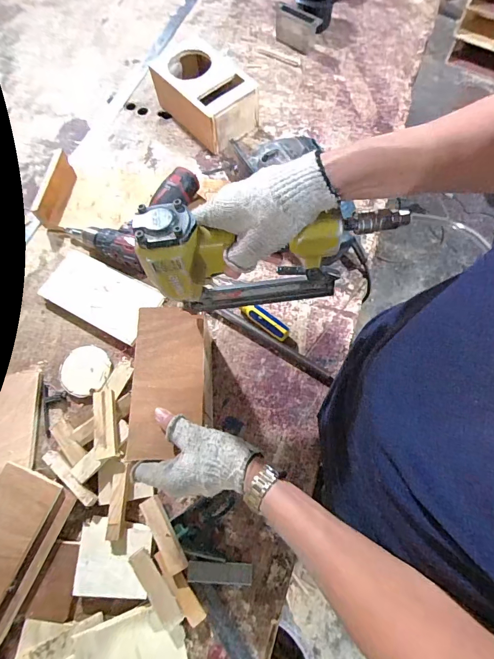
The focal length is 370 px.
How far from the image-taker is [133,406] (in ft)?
1.52

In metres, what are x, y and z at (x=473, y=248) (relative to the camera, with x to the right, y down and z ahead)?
(0.925, -0.330, 1.508)

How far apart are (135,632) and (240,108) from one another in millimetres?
845

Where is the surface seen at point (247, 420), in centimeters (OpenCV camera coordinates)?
(0.1, 14.1, 57.3)

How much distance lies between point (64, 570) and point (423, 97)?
86.13 inches

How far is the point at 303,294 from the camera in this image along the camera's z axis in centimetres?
47.0

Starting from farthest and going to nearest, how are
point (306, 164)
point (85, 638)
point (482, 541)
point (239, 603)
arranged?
point (239, 603) → point (85, 638) → point (306, 164) → point (482, 541)

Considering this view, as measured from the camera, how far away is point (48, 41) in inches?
34.94

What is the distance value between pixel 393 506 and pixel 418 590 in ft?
0.22

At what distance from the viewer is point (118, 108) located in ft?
2.67

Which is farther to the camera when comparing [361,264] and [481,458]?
[361,264]

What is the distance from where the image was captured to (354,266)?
65.8cm

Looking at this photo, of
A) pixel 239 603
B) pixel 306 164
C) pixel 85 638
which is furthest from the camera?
pixel 239 603

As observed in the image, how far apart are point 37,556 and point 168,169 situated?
0.69 meters

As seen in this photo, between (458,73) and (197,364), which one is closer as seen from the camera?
(197,364)

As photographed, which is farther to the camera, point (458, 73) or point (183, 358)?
point (458, 73)

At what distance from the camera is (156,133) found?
2.570 feet

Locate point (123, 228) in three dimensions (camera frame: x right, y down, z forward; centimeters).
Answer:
(-21.8, -17.7, 65.1)

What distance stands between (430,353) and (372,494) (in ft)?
0.50

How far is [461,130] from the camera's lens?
1.015ft

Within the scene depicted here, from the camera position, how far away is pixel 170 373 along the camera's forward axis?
47.9cm

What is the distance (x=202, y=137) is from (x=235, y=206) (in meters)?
0.50

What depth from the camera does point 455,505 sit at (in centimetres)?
26.4
